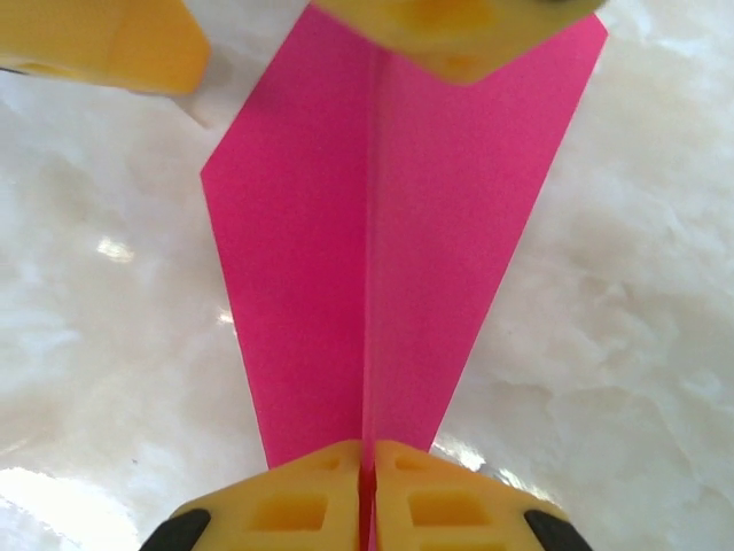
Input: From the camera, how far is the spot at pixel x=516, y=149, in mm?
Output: Approx. 146 mm.
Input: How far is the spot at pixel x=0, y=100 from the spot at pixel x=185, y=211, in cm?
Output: Approx. 6.6 cm.
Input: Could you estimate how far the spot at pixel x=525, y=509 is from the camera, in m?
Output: Approx. 0.061 m.
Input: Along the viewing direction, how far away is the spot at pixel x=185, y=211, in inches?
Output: Approx. 5.3 in.
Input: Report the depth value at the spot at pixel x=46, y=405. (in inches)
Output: Approx. 4.8 in.
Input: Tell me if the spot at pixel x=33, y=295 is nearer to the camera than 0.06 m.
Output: No.
